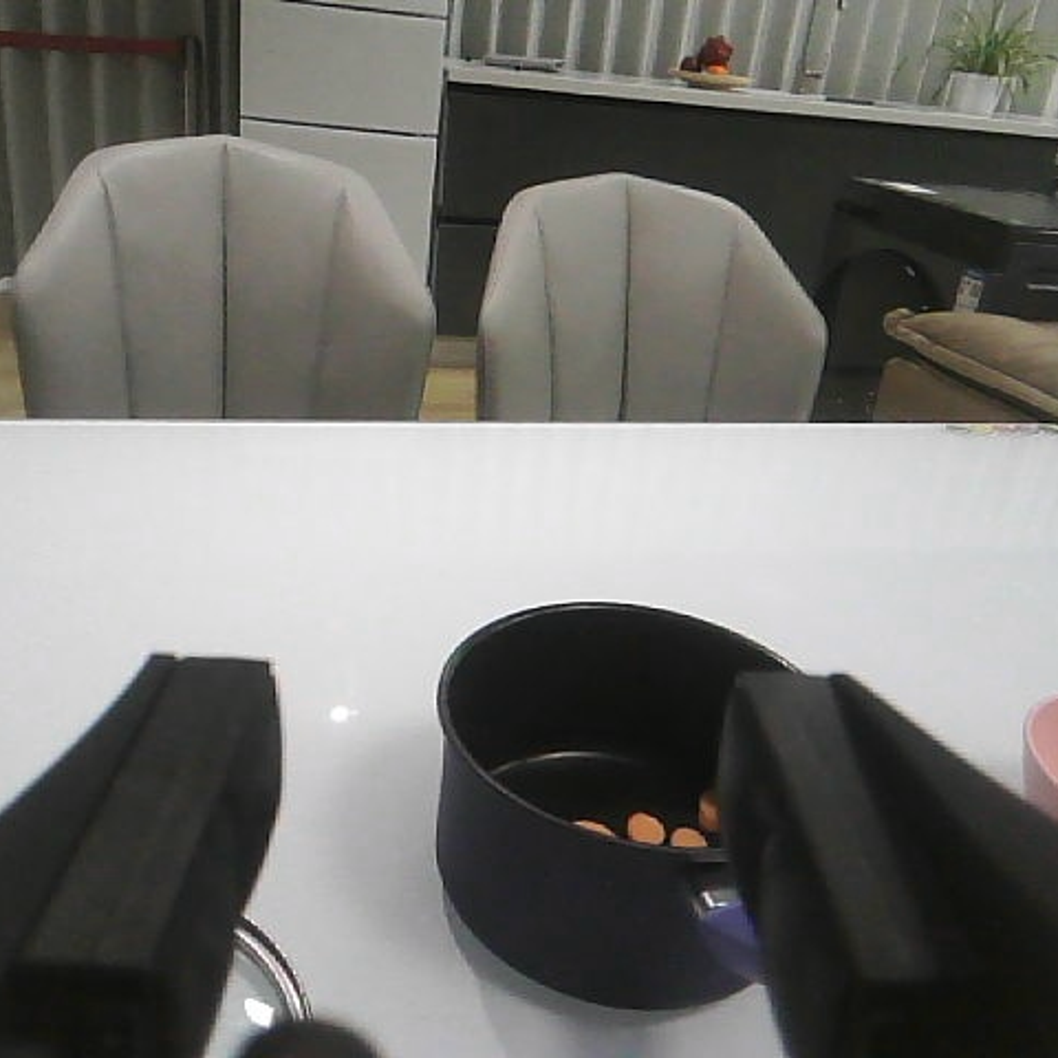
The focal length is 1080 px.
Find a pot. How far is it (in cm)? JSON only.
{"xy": [580, 706], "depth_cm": 52.7}
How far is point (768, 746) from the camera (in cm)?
10.0
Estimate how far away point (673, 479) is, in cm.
90.3
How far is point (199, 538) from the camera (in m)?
0.721
